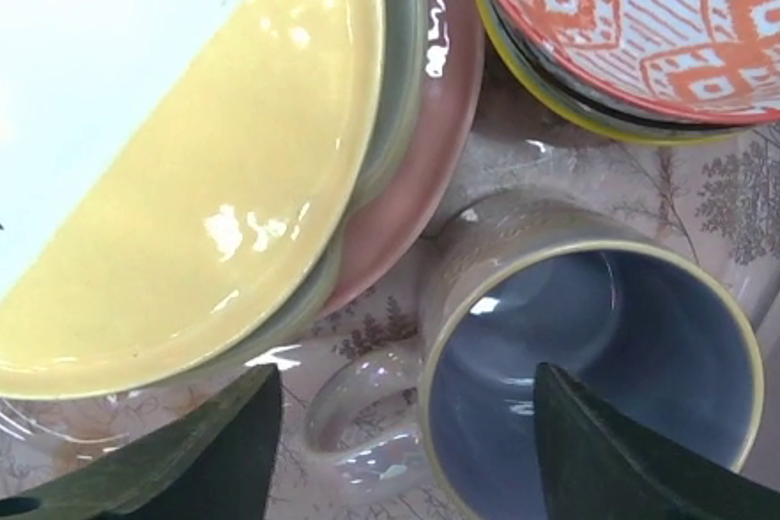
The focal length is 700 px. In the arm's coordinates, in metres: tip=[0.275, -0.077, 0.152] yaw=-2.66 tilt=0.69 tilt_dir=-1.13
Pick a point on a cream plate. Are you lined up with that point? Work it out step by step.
Cream plate: at (115, 61)
Going straight down, the gripper lands at: (400, 275)
Error right in the picture ≈ -0.079 m
Error up in the picture ≈ 0.074 m
Picture right, in the arm's axes = (cos(yaw), sin(yaw)) = (cos(-2.66), sin(-2.66)) = (-0.886, -0.463)
Picture up, in the arm's axes = (-sin(yaw), cos(yaw)) = (0.463, -0.886)
Move = error right * picture right + error up * picture up = -0.079 * (-0.886, -0.463) + 0.074 * (0.463, -0.886) = (0.104, -0.029) m
Target = tip + move = (0.275, -0.077) + (0.104, -0.029) = (0.379, -0.106) m
Length of the move = sqrt(0.104^2 + (-0.029)^2) = 0.108 m
Lined up (within 0.02 m)? 0.108 >= 0.02, so no
